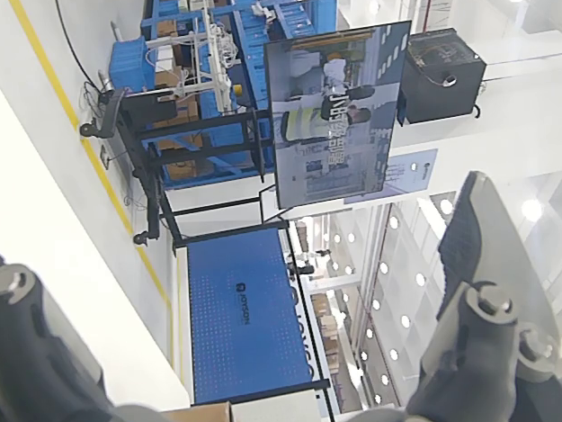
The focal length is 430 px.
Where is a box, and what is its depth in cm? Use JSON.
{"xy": [207, 419], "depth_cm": 38.1}
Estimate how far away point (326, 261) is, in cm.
623.9
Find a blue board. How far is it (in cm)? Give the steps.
Position in the image: (243, 320)
Edges: (223, 238), (253, 393)
Apparent span = √((253 - 223)² + (393 - 238)²) = 158 px
Real span ≈ 144.1 cm
Depth = focal length × real span / apparent span = 430 × 144.1 / 158 = 392.2 cm
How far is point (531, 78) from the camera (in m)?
3.825
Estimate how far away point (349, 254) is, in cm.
625.2
